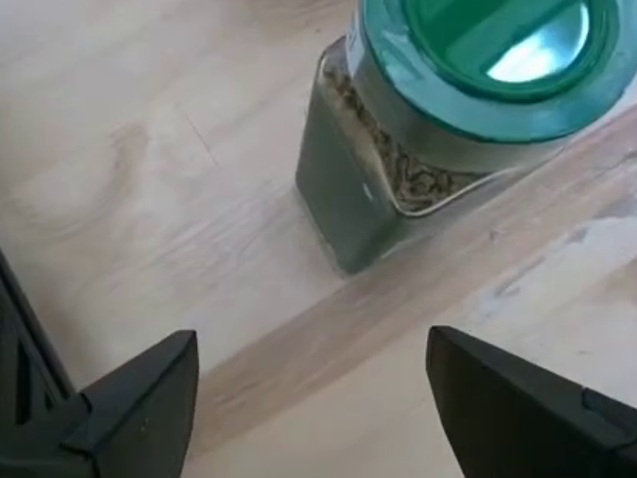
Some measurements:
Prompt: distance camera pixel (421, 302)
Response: Around 16.9 centimetres

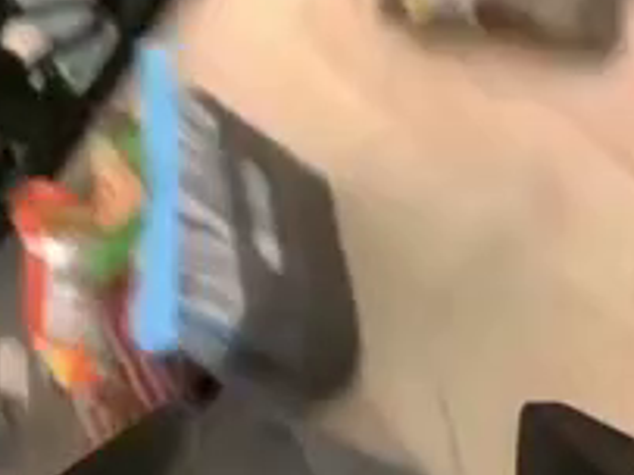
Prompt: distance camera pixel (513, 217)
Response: Around 41.9 centimetres

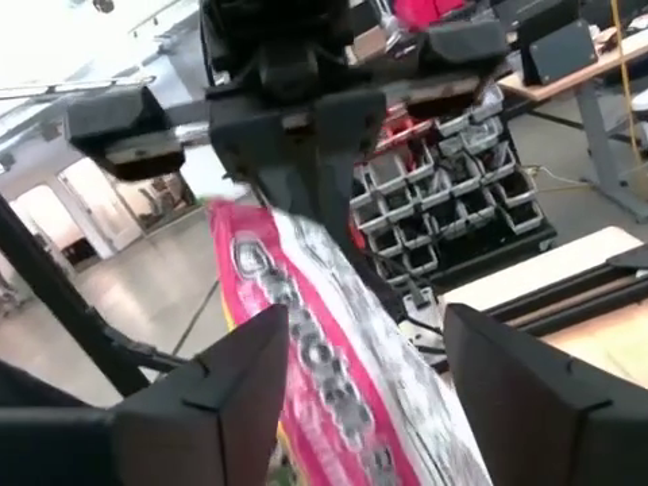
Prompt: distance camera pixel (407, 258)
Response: Around 225.4 centimetres

